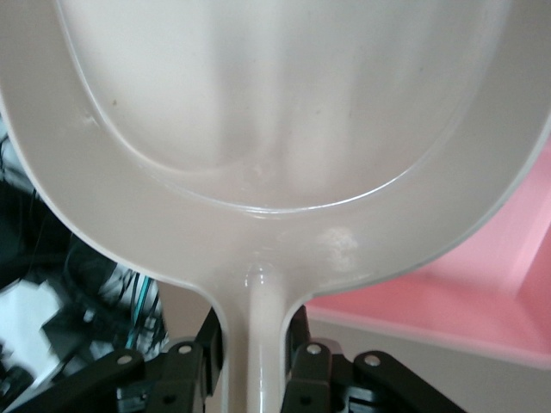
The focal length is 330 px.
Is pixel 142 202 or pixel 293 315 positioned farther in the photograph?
pixel 142 202

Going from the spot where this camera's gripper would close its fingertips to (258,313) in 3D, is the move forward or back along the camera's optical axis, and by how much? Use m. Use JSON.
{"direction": "back", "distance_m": 0.021}

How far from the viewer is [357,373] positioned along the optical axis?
10.8 cm

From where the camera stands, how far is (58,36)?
0.505 feet

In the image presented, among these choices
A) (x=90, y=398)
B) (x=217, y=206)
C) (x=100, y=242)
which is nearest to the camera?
(x=90, y=398)

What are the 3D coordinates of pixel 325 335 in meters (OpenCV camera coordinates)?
(0.078, 0.206, 0.545)

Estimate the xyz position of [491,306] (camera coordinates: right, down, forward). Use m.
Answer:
(0.276, 0.125, 0.429)

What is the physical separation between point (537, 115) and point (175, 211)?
16.5cm

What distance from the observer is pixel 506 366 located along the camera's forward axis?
1.596 ft

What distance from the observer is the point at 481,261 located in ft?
1.423

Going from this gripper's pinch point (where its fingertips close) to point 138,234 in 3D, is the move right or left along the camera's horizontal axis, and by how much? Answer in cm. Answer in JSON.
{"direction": "left", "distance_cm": 5.4}

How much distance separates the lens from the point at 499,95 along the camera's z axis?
14.3 cm

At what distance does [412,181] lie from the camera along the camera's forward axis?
0.170 m

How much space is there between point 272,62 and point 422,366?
535 millimetres

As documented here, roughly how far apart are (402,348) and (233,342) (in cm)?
47.0

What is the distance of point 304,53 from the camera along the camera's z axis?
0.556 ft

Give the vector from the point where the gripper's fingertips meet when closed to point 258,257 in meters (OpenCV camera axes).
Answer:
(0.001, -0.039, 0.002)

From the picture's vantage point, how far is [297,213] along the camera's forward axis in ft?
0.623

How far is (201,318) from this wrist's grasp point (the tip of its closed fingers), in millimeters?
489

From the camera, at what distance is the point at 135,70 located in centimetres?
17.0

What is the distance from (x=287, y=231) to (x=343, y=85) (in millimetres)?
82

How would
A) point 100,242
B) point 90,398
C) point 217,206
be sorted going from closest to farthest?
point 90,398 < point 100,242 < point 217,206

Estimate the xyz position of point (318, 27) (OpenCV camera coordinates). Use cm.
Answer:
(2.0, -9.0, 16.4)

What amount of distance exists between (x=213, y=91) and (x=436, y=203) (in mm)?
126

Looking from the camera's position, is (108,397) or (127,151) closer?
(108,397)

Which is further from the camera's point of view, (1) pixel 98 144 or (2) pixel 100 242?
(1) pixel 98 144

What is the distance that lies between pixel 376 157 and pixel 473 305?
35.6 centimetres
